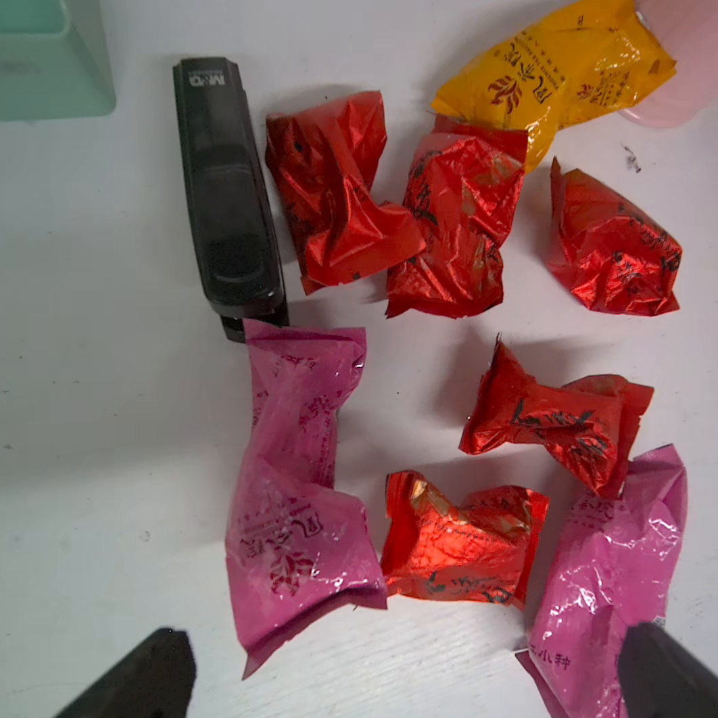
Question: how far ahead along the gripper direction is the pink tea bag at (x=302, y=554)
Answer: 48 mm

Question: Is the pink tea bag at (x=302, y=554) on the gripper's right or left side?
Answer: left

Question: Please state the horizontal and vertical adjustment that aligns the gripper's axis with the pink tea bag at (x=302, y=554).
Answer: left 36 mm; down 24 mm

